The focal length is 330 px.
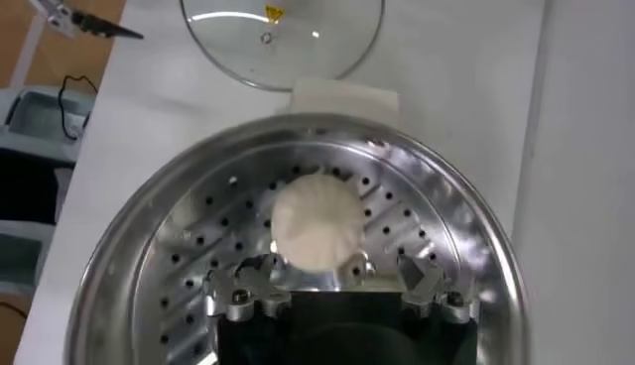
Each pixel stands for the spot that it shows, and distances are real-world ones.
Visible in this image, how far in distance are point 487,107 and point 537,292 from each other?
266mm

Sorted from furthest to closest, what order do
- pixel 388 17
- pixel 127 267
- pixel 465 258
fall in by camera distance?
pixel 388 17 → pixel 465 258 → pixel 127 267

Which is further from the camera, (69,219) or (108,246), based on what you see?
(69,219)

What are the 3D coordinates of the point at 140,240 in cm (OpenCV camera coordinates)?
(-13.3, 4.2, 23.7)

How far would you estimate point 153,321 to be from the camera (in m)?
0.258

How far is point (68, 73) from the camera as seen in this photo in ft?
3.697

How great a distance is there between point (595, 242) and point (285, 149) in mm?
463

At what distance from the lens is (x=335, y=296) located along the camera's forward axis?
159 mm

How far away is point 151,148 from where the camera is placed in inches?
16.50

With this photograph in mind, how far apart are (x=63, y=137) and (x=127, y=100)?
715mm

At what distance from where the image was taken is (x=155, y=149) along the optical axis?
0.419 m

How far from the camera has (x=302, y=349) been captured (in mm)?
126

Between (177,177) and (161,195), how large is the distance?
0.059ft

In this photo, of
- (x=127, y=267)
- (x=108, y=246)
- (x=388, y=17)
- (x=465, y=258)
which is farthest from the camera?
(x=388, y=17)

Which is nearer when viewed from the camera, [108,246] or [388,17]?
[108,246]

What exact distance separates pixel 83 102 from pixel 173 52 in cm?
69.3

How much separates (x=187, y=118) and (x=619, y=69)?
2.071ft

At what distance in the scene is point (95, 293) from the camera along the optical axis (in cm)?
19.9

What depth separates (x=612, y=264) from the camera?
0.447 metres

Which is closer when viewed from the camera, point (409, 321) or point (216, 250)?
point (409, 321)

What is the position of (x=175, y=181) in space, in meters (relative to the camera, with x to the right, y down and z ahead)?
(-0.095, -0.002, 0.211)

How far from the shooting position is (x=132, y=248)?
9.04 inches

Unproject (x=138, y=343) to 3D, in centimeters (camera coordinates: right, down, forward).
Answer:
(-14.2, 12.4, 24.9)
